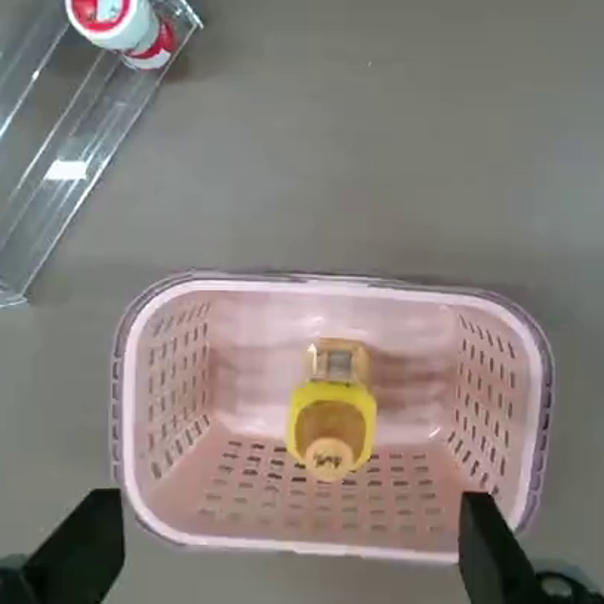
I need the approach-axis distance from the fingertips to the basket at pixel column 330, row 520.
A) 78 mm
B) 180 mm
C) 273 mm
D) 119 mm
C
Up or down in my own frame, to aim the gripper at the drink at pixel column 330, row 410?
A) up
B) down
B
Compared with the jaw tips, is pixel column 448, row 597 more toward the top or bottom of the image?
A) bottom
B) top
A
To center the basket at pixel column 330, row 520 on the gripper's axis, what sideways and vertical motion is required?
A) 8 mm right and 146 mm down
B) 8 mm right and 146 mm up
A
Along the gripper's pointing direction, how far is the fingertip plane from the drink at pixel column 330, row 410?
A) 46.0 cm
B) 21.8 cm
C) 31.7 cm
B
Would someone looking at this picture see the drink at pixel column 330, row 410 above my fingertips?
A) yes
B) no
A
